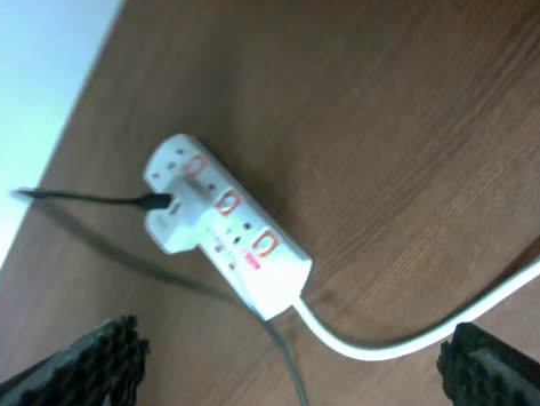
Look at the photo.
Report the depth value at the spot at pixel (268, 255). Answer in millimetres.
It's roughly 328 millimetres from the lens.
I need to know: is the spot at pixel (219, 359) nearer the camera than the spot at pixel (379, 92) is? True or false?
False.
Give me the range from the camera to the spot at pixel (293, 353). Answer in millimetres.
The camera is 342 millimetres from the spot at pixel (293, 353).
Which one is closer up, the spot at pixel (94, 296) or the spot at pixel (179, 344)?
The spot at pixel (179, 344) is the nearer one.
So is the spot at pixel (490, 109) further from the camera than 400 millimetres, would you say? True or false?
False.
